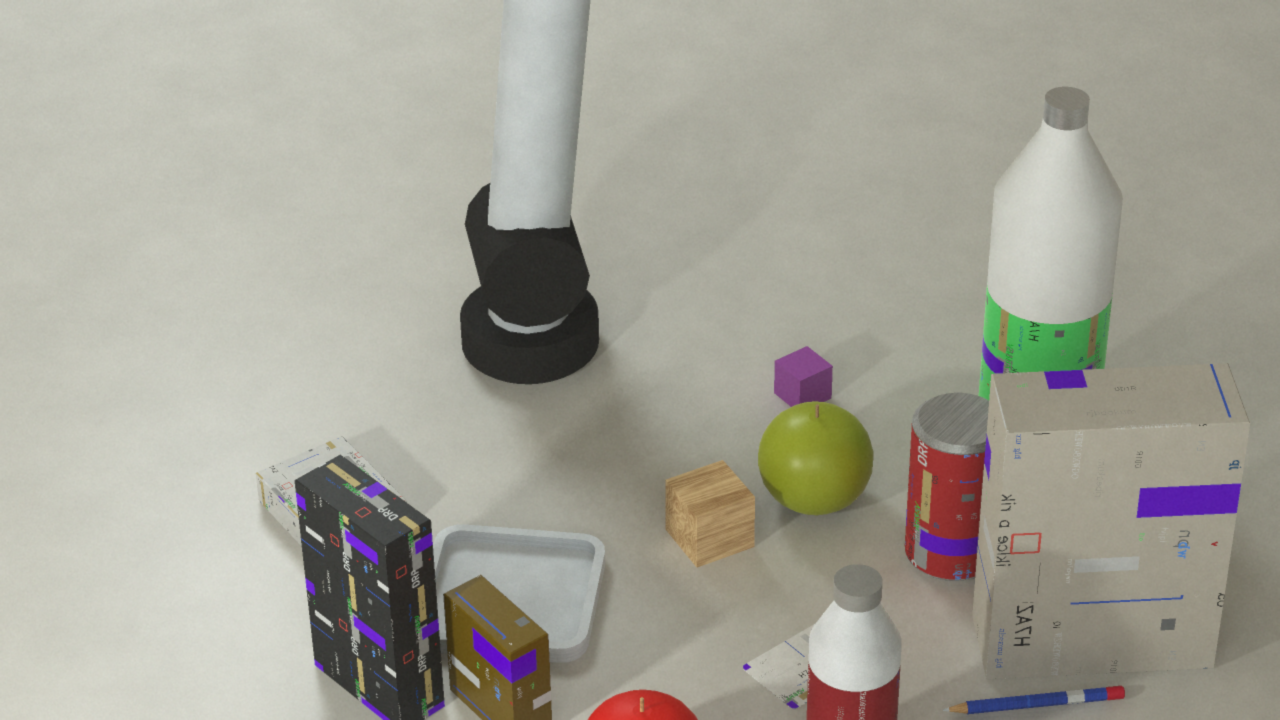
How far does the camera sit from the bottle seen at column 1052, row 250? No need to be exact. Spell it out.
Six feet.
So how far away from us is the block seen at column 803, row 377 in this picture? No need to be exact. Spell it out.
Seven feet.
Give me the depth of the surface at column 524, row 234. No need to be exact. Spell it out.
Seven feet.
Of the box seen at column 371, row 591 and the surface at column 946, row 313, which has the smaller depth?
The box seen at column 371, row 591.
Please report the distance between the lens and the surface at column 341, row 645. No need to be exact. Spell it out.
Six feet.
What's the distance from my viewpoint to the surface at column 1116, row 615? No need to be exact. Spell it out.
Six feet.
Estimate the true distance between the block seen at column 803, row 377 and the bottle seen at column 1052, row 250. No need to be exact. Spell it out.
One foot.
